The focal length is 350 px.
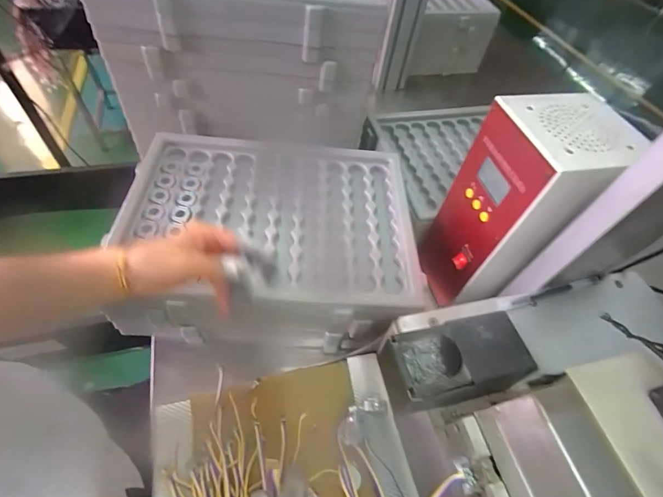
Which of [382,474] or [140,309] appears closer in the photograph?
[382,474]

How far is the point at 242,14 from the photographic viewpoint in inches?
17.93

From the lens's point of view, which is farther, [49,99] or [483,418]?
[49,99]

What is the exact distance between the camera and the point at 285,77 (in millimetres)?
541

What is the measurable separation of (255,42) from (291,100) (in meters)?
0.109

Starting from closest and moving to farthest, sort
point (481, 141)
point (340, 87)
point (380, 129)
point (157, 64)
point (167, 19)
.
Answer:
point (481, 141)
point (167, 19)
point (157, 64)
point (340, 87)
point (380, 129)

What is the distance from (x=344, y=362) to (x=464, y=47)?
995 millimetres

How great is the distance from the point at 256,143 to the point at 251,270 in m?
0.294

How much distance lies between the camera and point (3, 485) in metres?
0.184

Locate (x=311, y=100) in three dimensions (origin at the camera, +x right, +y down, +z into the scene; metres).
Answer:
(-0.035, -0.249, 0.584)

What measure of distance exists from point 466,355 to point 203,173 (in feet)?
1.446

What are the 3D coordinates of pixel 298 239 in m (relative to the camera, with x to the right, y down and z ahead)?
(-0.046, -0.012, 0.480)

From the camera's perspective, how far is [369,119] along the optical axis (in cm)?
72.7

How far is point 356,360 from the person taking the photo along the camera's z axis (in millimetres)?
442

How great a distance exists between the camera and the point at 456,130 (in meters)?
0.781

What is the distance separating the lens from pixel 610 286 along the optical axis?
434mm

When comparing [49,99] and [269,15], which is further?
[49,99]

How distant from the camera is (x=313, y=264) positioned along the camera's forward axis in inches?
18.13

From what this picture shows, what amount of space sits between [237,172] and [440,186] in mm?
366

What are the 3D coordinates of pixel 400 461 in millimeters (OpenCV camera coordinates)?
(73, 226, 377)

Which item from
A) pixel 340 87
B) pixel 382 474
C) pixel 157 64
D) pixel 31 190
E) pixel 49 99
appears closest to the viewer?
pixel 382 474

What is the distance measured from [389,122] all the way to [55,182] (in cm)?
80.5

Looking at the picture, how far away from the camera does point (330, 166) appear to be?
57.7cm
